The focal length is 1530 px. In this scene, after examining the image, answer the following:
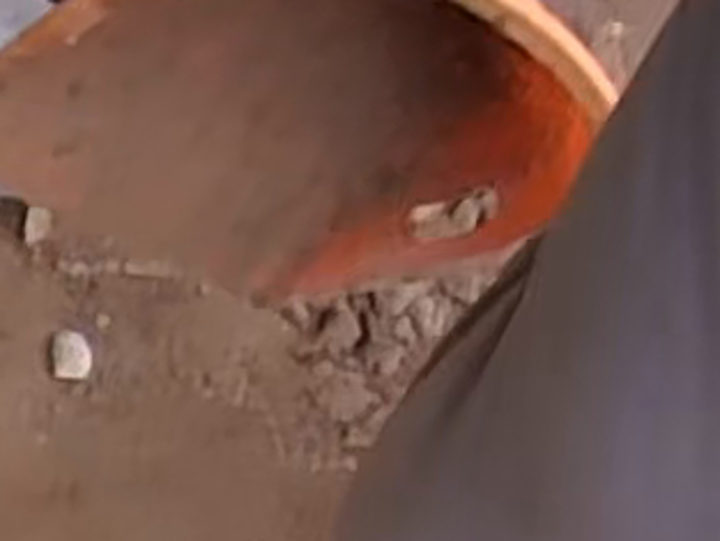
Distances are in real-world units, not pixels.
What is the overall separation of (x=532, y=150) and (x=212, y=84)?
23.3cm

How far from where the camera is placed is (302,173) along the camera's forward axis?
1.162 meters

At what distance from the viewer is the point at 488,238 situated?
1.138 metres

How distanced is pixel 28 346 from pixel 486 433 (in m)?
1.176

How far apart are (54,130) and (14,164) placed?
4.1 centimetres

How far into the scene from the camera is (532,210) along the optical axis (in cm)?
112.7

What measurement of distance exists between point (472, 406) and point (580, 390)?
6.5 cm

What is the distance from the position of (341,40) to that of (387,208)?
0.551 feet

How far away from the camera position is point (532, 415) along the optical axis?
1.224 ft

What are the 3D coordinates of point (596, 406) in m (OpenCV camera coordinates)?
(0.052, 0.029, 0.342)

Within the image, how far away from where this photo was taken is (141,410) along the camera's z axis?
149.4cm

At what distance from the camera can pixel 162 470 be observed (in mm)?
1470

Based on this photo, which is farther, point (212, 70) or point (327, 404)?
point (327, 404)

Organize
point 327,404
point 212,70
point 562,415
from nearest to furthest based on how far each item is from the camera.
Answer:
point 562,415, point 212,70, point 327,404

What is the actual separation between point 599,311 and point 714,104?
0.054m

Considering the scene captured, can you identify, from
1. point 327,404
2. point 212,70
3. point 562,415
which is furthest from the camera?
point 327,404

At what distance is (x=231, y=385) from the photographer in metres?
1.503

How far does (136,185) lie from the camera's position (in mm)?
1127

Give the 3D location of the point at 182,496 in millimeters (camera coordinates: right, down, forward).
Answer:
(-168, 213, 1458)

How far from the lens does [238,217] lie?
3.874 feet

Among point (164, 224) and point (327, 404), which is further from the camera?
point (327, 404)

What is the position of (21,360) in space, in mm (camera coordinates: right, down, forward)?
(-336, 90, 1509)
